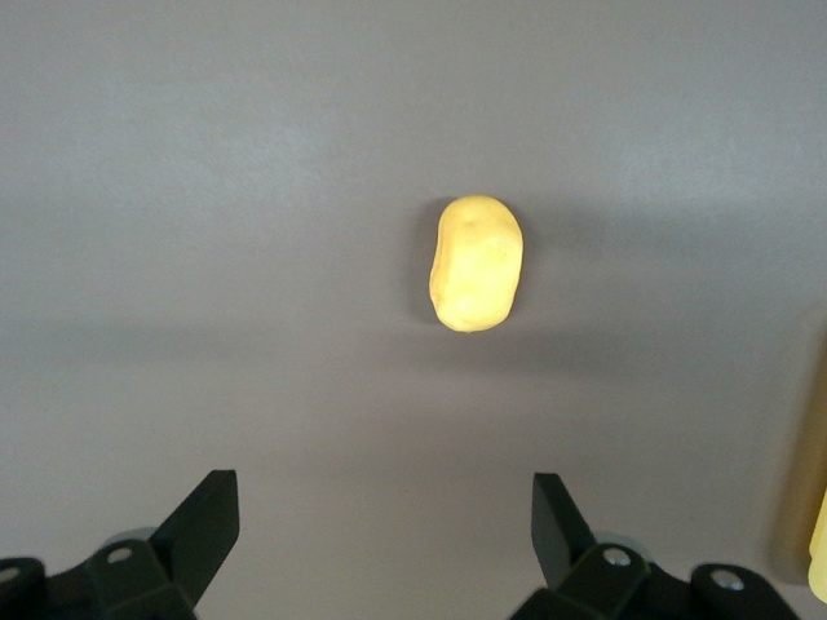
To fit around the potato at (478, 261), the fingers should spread 2.2 in.
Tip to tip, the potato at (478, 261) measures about 3.4 in.
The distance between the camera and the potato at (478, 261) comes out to 12.3 in.
